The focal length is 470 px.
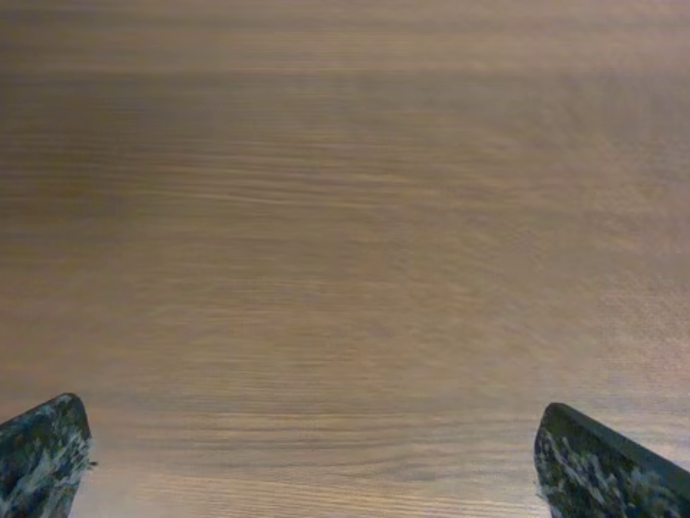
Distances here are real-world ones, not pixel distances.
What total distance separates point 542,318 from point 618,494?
0.776ft

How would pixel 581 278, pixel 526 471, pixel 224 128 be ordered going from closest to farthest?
pixel 526 471 → pixel 581 278 → pixel 224 128

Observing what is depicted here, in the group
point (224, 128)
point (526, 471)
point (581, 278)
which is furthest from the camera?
point (224, 128)

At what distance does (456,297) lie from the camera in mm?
302

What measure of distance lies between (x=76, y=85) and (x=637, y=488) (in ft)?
1.344

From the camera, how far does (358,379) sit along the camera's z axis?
0.291 m

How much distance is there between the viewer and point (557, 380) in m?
0.288

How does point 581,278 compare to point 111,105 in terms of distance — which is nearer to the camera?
point 581,278

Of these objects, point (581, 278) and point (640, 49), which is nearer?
point (581, 278)

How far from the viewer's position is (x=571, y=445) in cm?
8.6

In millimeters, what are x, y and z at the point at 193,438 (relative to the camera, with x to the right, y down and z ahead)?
(-95, 111, 284)

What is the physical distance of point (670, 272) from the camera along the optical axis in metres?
0.302

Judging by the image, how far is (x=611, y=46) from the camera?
0.342 metres

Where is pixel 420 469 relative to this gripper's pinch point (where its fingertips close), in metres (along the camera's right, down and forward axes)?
(0.050, 0.091, 0.183)

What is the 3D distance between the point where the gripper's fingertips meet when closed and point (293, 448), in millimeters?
205

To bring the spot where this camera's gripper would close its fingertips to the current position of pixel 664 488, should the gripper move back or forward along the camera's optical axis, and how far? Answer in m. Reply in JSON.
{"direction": "back", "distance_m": 0.030}

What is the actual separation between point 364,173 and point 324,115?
0.175 ft

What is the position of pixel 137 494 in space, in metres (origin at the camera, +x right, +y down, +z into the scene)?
(-0.127, 0.144, 0.277)

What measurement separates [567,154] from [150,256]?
11.50 inches

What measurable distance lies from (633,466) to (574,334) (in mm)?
244

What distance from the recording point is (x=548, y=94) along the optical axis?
0.334m

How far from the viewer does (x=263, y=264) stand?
1.017 feet

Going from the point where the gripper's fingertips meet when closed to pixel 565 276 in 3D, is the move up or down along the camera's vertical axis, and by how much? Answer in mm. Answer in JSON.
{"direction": "up", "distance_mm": 22}

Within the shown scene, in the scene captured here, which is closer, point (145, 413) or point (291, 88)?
point (145, 413)

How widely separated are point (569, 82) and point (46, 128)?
1.263 ft

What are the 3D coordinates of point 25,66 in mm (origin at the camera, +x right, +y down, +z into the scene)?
(-253, -152, 353)

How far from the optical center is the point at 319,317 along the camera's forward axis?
0.986 ft
